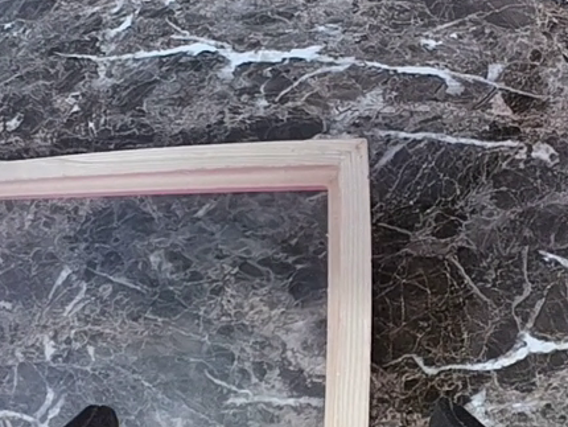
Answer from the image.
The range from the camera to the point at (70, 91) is 11 in.
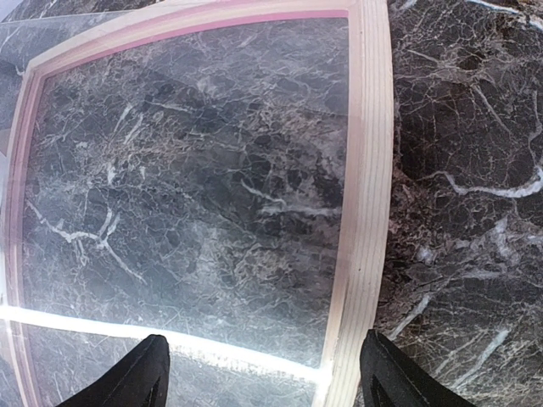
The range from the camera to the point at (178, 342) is 6 in.
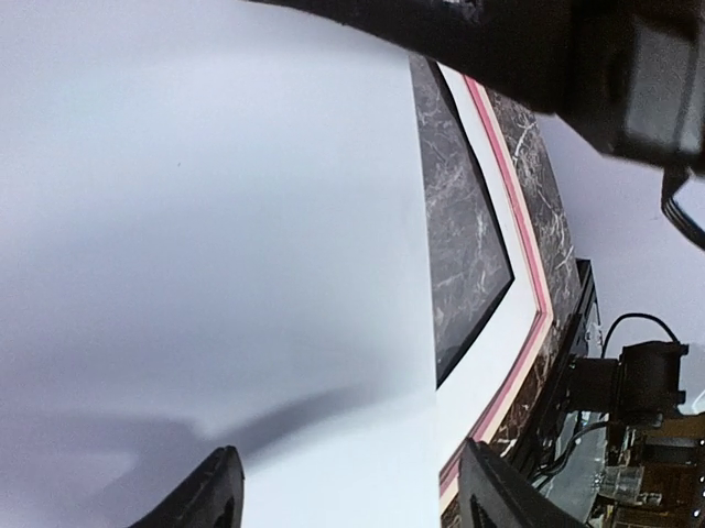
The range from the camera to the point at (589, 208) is 18 in.
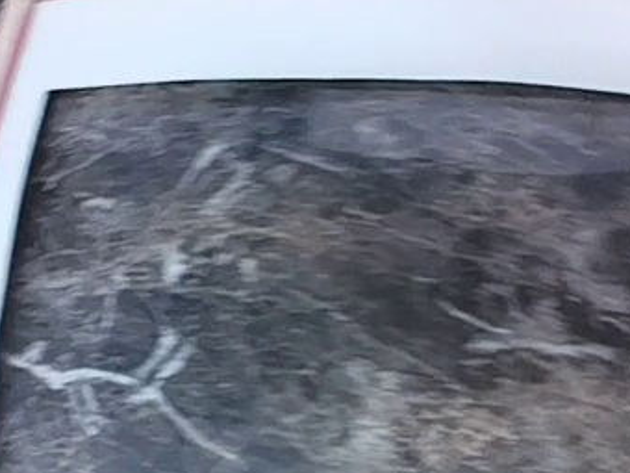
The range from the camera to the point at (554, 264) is 8 in.
